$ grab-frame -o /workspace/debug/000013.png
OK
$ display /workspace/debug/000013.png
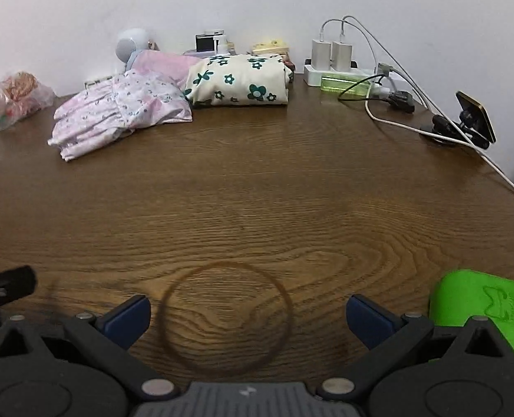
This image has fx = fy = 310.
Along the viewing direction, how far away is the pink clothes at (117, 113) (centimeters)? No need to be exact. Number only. 36
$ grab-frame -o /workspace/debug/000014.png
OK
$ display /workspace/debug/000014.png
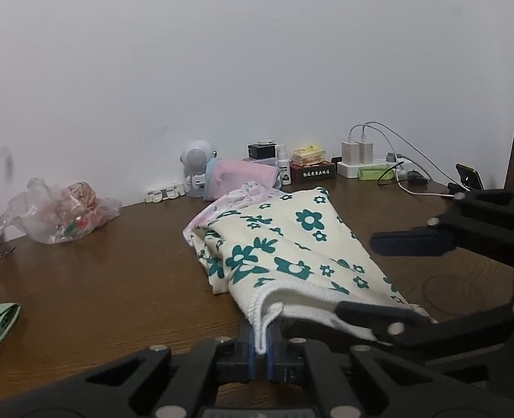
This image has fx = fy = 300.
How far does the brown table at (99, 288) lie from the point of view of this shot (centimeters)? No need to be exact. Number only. 34
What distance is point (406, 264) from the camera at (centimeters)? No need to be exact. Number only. 32
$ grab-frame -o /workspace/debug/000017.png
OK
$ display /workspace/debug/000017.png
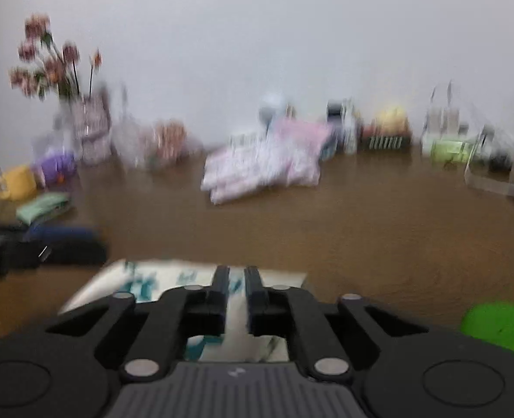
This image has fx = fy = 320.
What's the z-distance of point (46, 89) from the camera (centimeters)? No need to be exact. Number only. 92
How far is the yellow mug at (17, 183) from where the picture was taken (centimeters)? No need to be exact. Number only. 75
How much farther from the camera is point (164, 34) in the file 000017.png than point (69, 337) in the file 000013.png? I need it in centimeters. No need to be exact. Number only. 78
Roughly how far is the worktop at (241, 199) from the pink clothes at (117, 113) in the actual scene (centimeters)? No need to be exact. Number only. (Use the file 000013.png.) 23
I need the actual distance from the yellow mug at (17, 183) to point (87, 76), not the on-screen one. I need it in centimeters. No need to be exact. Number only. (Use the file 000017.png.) 49
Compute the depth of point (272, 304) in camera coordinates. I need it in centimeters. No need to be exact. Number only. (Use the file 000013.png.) 17
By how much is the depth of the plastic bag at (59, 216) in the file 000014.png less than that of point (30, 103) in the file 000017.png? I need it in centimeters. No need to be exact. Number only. 75
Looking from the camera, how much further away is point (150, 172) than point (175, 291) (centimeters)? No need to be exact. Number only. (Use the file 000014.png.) 39
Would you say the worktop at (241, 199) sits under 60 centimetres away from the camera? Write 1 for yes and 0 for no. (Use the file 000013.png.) 1
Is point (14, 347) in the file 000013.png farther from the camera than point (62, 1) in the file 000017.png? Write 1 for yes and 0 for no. 0
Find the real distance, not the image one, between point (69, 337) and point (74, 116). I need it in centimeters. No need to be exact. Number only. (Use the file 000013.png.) 39
